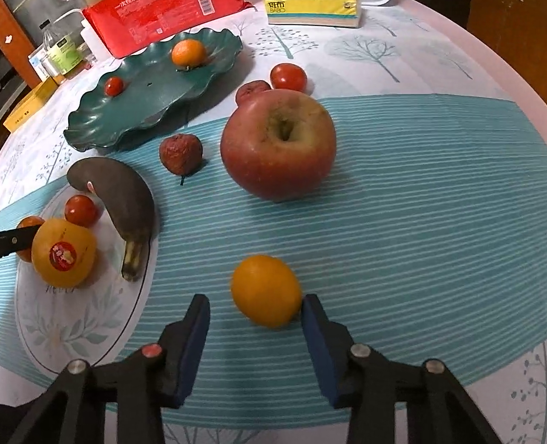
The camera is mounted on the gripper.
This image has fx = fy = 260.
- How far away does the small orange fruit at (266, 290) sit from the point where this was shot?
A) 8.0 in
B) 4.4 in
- B
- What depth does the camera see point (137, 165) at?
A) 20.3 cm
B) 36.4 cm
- A
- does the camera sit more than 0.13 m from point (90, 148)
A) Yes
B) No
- A
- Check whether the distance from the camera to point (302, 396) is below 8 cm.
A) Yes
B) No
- B
